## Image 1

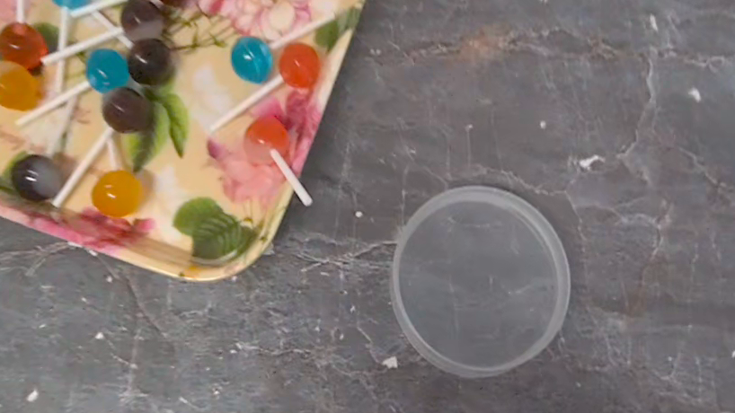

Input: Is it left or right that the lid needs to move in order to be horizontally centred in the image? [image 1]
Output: Left.
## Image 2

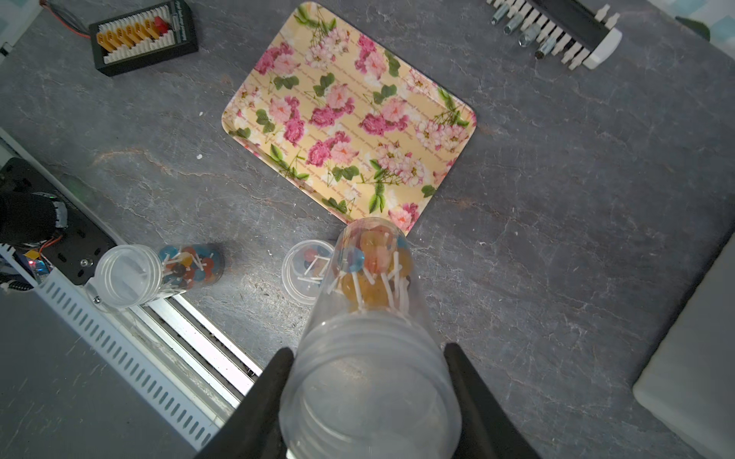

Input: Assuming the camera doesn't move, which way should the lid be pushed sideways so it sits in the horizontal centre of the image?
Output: Right.
